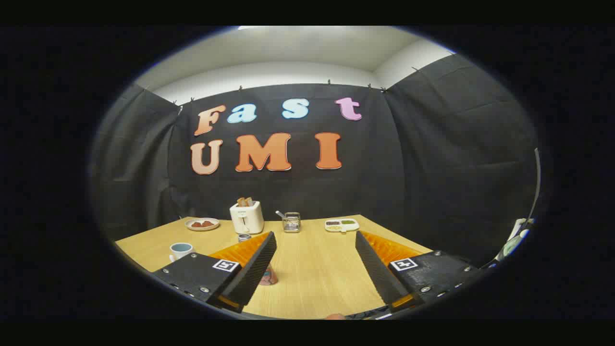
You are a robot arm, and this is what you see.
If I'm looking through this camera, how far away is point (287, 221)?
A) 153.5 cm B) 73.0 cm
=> B
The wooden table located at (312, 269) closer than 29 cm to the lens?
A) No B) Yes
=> A
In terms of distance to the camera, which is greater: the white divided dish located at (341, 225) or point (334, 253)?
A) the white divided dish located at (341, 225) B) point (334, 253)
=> A
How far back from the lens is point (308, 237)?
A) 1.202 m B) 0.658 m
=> B
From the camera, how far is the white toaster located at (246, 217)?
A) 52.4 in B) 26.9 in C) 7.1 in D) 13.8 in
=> B
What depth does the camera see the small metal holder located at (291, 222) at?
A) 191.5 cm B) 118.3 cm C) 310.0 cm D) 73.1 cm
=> D
